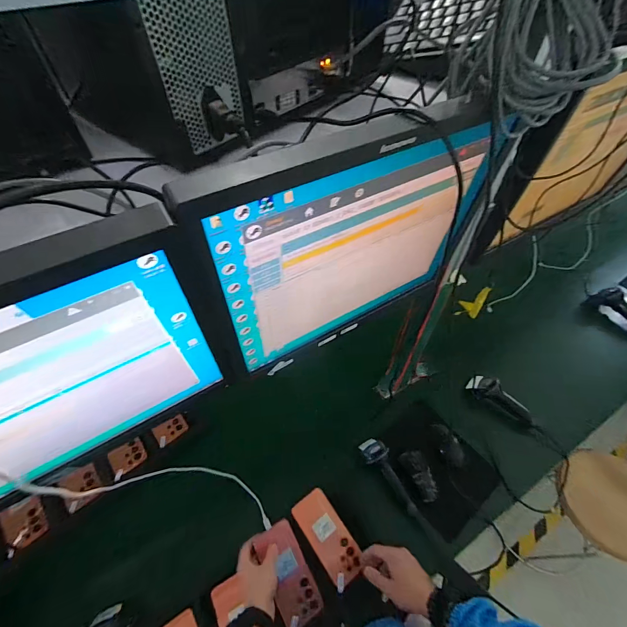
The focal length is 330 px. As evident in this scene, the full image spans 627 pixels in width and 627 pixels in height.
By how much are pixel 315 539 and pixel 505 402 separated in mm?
556

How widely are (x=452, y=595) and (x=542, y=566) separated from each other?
34.03 inches

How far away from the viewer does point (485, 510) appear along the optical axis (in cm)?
71.6

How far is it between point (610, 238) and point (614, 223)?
0.155 ft

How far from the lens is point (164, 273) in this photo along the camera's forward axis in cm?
24.2

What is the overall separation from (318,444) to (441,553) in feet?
1.053

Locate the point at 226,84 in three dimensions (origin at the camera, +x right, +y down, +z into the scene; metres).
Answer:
(-0.084, -0.222, 0.321)

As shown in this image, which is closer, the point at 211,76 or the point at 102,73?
the point at 211,76

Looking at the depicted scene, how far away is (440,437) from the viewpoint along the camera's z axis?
31.30 inches

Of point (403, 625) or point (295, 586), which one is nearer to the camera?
point (403, 625)

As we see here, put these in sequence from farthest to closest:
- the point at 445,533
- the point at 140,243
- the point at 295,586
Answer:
the point at 445,533 → the point at 295,586 → the point at 140,243

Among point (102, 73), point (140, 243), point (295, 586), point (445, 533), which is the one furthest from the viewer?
point (445, 533)

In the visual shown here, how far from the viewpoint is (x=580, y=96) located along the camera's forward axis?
37.9 cm

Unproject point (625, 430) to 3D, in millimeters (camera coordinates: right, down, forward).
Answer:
(1292, 484, 1371)

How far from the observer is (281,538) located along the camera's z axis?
25.18 inches

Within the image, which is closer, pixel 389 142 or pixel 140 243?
pixel 140 243

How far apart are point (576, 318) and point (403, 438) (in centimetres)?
78.7

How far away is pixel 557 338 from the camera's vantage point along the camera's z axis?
3.703 feet

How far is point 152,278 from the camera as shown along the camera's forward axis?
24.1 centimetres

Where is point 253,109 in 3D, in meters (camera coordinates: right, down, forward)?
(-0.064, -0.217, 0.353)

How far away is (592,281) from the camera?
1073mm

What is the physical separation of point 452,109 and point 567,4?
12.2 cm

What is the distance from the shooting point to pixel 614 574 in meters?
1.047
